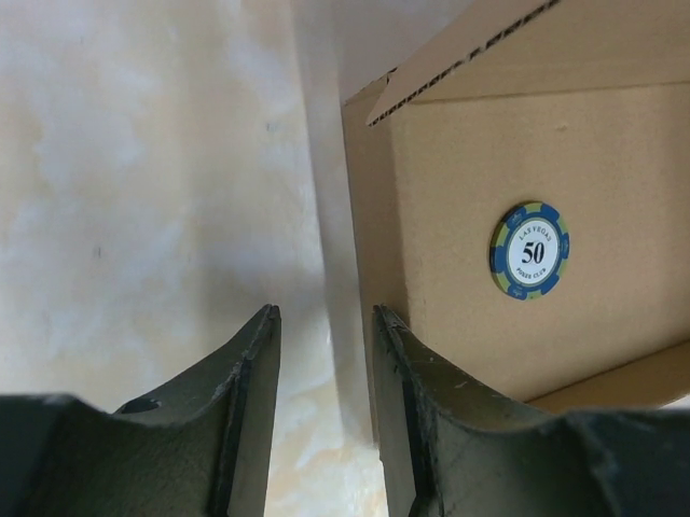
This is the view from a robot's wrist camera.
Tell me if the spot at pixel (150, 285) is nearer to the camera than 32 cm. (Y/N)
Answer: Y
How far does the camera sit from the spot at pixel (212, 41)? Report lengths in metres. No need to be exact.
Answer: 0.13 m
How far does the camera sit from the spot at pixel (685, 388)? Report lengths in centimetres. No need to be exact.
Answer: 21 cm
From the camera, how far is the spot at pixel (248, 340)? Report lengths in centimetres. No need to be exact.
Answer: 11 cm
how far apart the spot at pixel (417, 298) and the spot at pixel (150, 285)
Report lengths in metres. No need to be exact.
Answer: 0.09 m
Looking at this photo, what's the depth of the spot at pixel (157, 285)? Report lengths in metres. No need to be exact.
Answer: 0.14 m
